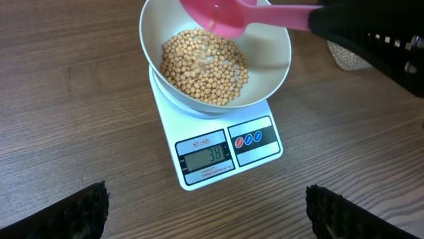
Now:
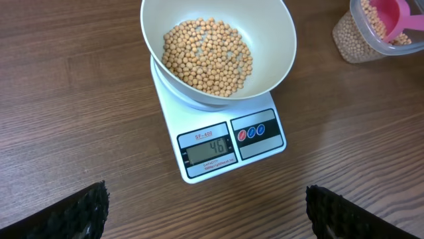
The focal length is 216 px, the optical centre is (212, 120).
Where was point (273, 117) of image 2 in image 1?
[270, 124]
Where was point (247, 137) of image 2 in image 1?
[244, 144]
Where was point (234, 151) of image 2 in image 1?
[231, 158]
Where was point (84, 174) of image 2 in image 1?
[83, 182]
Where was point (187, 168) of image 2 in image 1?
[185, 176]
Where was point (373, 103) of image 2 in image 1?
[368, 109]
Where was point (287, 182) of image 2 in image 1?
[284, 188]
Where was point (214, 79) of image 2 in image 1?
[211, 88]
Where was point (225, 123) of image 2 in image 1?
[222, 130]
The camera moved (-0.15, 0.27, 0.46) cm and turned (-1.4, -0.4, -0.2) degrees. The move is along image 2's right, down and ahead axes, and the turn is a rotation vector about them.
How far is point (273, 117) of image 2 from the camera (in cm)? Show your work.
Match in image 1: (270, 124)
Lens distortion: small
With the camera's turn undone = (270, 124) rotated by (1.4, 0.4, 0.2) degrees = (272, 119)
Parallax in y = 119 − 117 = 2 px, too small to triangulate
Estimated depth ≈ 30.0 cm
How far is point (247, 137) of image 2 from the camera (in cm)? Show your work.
Match in image 1: (244, 144)
Lens distortion: small
With the camera's turn undone = (244, 144) rotated by (1.4, 0.4, 0.2) degrees = (245, 139)
Parallax in x = 245 − 247 = -2 px, too small to triangulate
Estimated depth ≈ 28.6 cm
